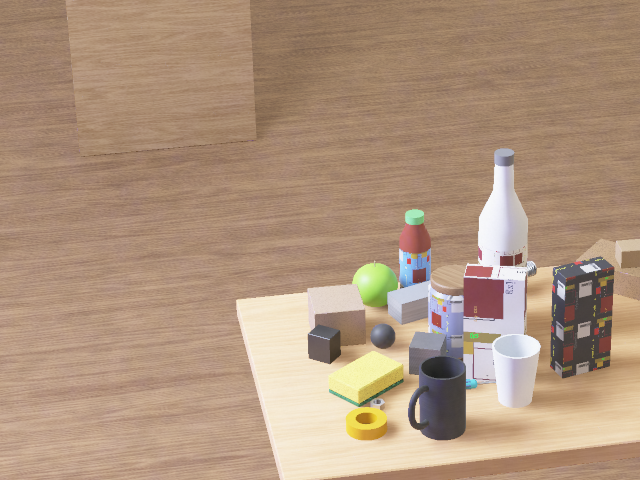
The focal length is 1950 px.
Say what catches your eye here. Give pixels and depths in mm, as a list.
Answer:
- mug (440,398): 2786 mm

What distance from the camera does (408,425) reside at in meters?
2.856

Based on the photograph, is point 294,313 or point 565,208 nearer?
point 294,313

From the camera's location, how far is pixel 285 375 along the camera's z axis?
2992mm

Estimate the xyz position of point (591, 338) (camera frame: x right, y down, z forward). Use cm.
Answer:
(41.0, 14.9, 294.8)

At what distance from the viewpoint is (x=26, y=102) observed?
20.714 feet

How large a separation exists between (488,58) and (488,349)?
12.129 ft

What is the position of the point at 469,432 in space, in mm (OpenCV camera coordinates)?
(217, 280, 2835)

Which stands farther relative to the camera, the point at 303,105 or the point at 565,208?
the point at 303,105

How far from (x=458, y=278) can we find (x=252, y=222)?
2.548 m

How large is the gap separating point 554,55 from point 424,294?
353.8 cm

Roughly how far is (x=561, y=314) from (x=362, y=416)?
0.338 meters

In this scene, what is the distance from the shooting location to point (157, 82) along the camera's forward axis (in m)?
5.852

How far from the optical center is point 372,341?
3.042 meters

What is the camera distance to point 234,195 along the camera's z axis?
18.561 feet

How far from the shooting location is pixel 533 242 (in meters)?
5.341

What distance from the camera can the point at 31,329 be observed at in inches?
196.68

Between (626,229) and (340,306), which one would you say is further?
(626,229)
